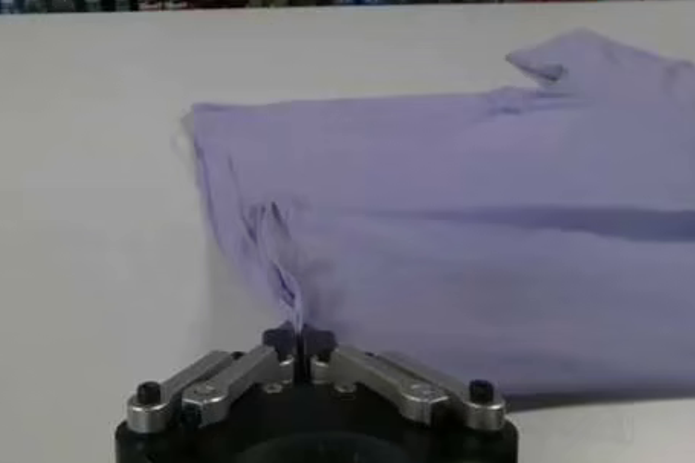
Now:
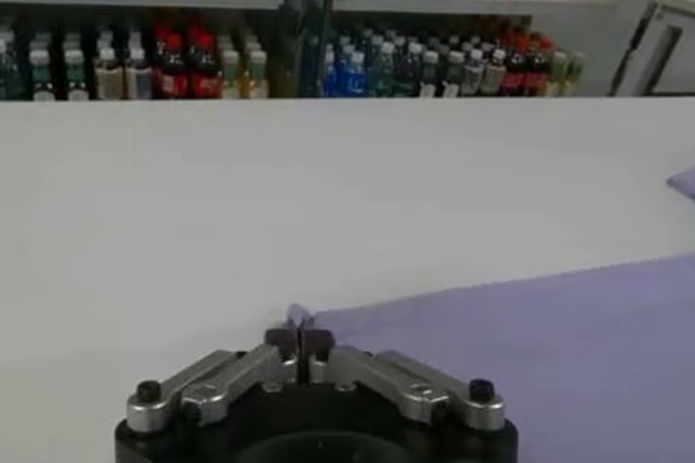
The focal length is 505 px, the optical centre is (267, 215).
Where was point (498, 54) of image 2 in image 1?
out of view
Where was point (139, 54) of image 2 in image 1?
out of view
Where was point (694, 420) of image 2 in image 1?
[419, 161]
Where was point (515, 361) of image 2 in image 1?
[331, 136]
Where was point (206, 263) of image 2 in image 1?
[169, 92]
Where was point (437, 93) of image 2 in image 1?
hidden
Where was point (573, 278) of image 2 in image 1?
[397, 104]
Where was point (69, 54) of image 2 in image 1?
out of view
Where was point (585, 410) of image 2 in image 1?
[358, 155]
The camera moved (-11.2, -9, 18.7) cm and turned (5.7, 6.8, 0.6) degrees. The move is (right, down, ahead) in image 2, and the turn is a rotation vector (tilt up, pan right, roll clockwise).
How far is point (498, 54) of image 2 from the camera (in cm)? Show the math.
Match in image 1: out of view, so can't triangulate
Depth ≈ 140.9 cm
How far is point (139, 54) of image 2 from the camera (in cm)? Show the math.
Match in image 1: out of view, so can't triangulate
Depth ≈ 116.8 cm
